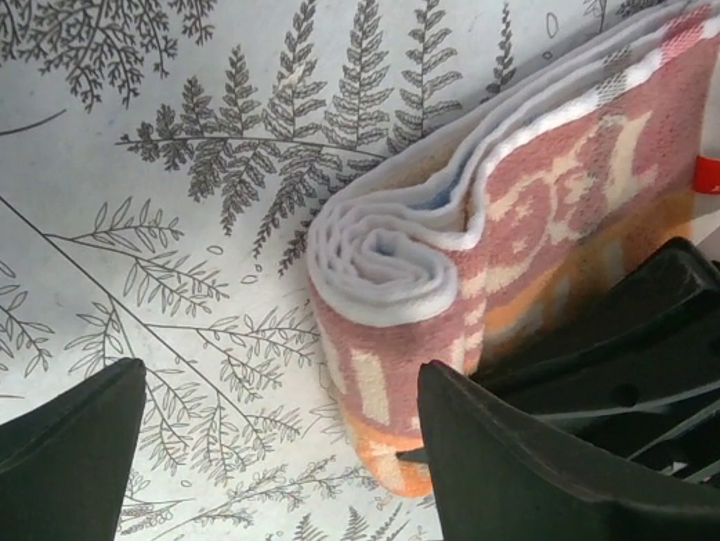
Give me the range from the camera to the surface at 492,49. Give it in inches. Along the camera's viewing axis, the surface at 492,49 is 7.0 inches out.
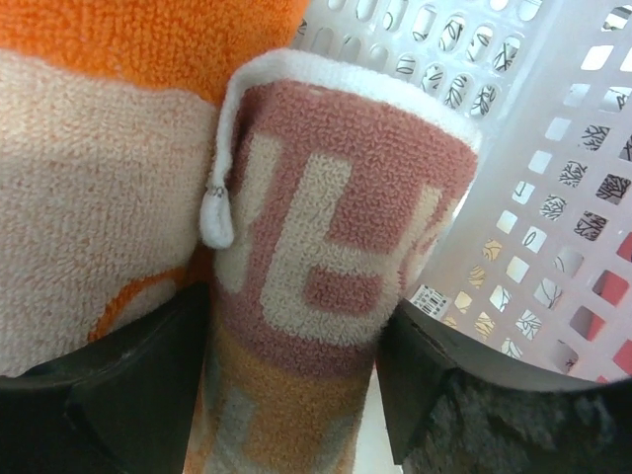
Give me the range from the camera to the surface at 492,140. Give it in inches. Along the camera's viewing axis, the surface at 492,140 is 6.2 inches out.
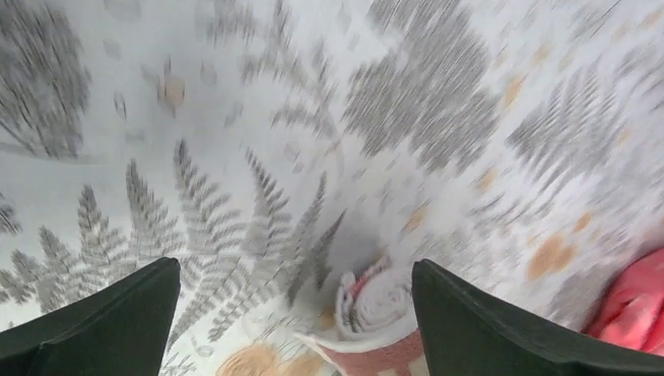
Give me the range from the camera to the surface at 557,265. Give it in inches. Along the camera's viewing axis, the surface at 557,265 is 16.8 inches out.
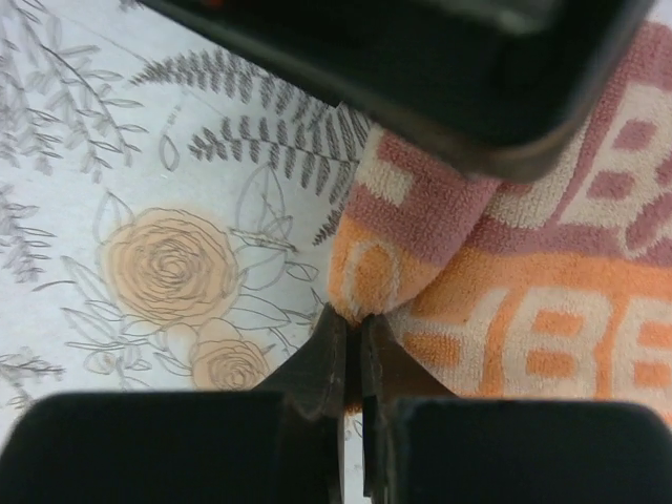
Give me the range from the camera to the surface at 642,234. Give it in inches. Along the camera's viewing axis, the surface at 642,234 is 5.4 inches out.
